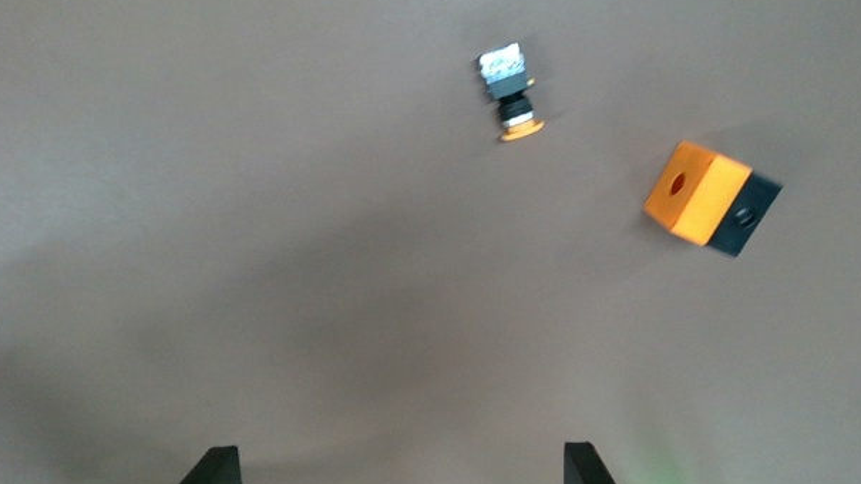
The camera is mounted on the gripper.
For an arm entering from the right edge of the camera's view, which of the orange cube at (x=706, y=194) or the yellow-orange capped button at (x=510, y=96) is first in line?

The orange cube

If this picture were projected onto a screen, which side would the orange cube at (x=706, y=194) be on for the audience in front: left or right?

Right

